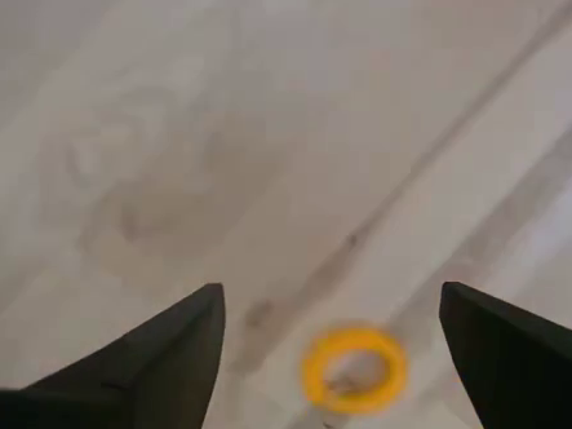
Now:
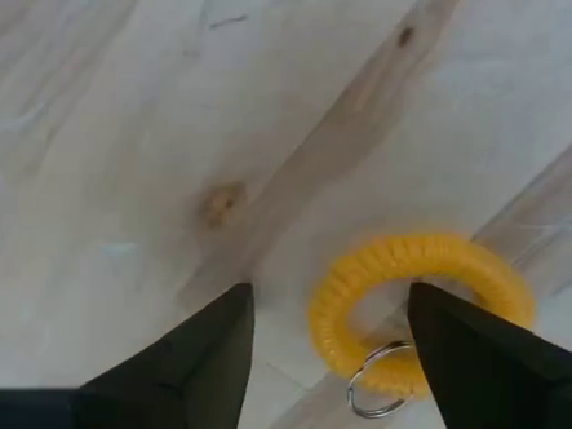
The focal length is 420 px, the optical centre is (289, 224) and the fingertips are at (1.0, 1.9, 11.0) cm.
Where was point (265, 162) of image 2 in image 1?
[283, 291]
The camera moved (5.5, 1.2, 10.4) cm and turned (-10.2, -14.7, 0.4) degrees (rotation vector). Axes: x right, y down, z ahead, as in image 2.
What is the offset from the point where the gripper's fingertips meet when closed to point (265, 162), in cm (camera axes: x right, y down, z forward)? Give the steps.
Same point in image 1: (283, 291)
Lens distortion: small
With the camera's turn undone = (283, 291) rotated by (10.2, 14.7, -0.4) degrees = (393, 216)
Shift in x = 393 - 265 = 128 px
Pixels from centre = 393 - 289 = 104 px
Depth = (focal length × move right - pixels from centre × move ahead) / shift = (420 × 5.5 - 104 × 10.4) / 128 = (2310 - 1081.6) / 128 = 1228.4 / 128 = 9.6 cm
Right of the camera = (x - centre x) × depth / focal length = (265 - 289) × 9.6 / 420 = -0.5 cm
Down from the camera = (y - centre y) × depth / focal length = (162 - 224) × 9.6 / 420 = -1.4 cm
Offset = (right, down, depth) - fingertips = (-0.5, -1.4, 9.6) - (1.0, 1.9, 11.0) = (-1.5, -3.3, -1.4) cm
If I closed now, would that point be between the fingertips? no
